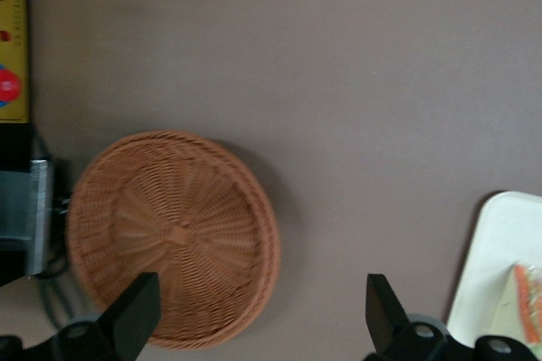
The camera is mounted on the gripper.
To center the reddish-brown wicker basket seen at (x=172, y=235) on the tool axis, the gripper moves 6 inches to the left and 4 inches down.
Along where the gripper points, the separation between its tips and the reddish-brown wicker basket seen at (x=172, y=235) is 12 inches.
